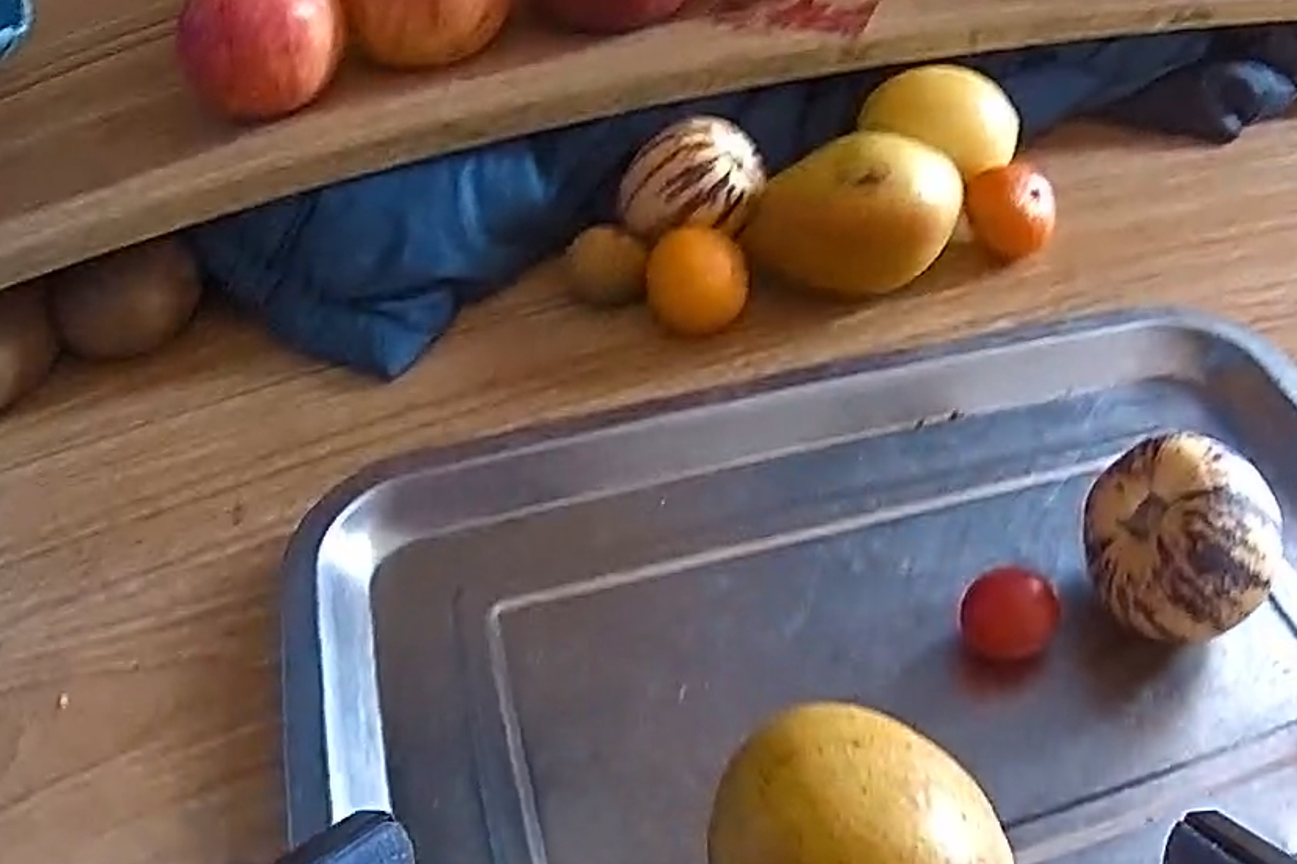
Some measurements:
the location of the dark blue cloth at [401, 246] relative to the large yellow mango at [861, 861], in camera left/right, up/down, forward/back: 14.4 centimeters to the left, 15.5 centimeters up and 17.6 centimeters forward
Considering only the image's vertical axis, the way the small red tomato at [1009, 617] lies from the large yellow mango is up.
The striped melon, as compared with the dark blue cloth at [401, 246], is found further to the right in the image.
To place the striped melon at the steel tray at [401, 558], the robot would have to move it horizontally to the left in the image.
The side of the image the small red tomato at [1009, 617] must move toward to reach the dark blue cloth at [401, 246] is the left.
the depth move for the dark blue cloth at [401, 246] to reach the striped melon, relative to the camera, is closer
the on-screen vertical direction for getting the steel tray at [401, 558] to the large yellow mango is down
